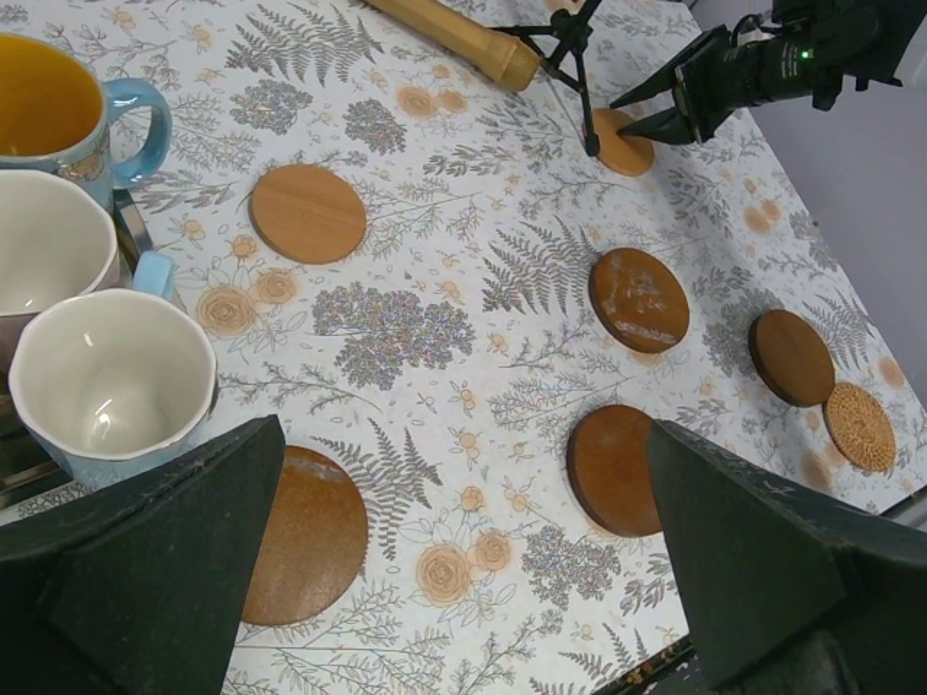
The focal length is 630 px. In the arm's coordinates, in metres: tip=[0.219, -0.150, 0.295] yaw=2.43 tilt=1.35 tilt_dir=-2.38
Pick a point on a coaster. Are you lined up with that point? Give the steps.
Coaster: at (316, 536)
Spot straight below the gripper: (285, 572)
Gap right in the image: about 0.015 m
Gap up in the image: about 0.022 m
Image right, in the arm's axes = (cos(yaw), sin(yaw)) = (cos(2.43), sin(2.43)) = (-0.757, 0.653)
Image up, in the arm's axes = (-sin(yaw), cos(yaw)) = (-0.653, -0.757)
Move = gap right * image right + gap up * image up = 0.015 * (-0.757, 0.653) + 0.022 * (-0.653, -0.757) = (-0.026, -0.007) m
New position = tip + move = (0.219, -0.150) + (-0.026, -0.007) = (0.193, -0.157) m
Length of the move = sqrt((-0.026)^2 + (-0.007)^2) = 0.027 m
Lined up (within 0.02 m)? 0.027 >= 0.02, so no
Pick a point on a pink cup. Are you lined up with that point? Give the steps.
Pink cup: at (9, 246)
Spot straight below the gripper: (285, 572)
Gap right in the image: about -0.175 m
Gap up in the image: about 0.149 m
Image right, in the arm's axes = (cos(yaw), sin(yaw)) = (cos(2.43), sin(2.43)) = (-0.757, 0.653)
Image up, in the arm's axes = (-sin(yaw), cos(yaw)) = (-0.653, -0.757)
Move = gap right * image right + gap up * image up = -0.175 * (-0.757, 0.653) + 0.149 * (-0.653, -0.757) = (0.035, -0.227) m
New position = tip + move = (0.219, -0.150) + (0.035, -0.227) = (0.254, -0.377) m
Length of the move = sqrt(0.035^2 + (-0.227)^2) = 0.230 m
Lined up (within 0.02 m)? 0.230 >= 0.02, so no
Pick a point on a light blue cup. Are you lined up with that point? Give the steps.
Light blue cup: at (13, 109)
Spot straight below the gripper: (285, 572)
Gap right in the image: about -0.197 m
Gap up in the image: about 0.236 m
Image right, in the arm's axes = (cos(yaw), sin(yaw)) = (cos(2.43), sin(2.43)) = (-0.757, 0.653)
Image up, in the arm's axes = (-sin(yaw), cos(yaw)) = (-0.653, -0.757)
Move = gap right * image right + gap up * image up = -0.197 * (-0.757, 0.653) + 0.236 * (-0.653, -0.757) = (-0.005, -0.307) m
New position = tip + move = (0.219, -0.150) + (-0.005, -0.307) = (0.214, -0.457) m
Length of the move = sqrt((-0.005)^2 + (-0.307)^2) = 0.307 m
Lined up (within 0.02 m)? 0.307 >= 0.02, so no
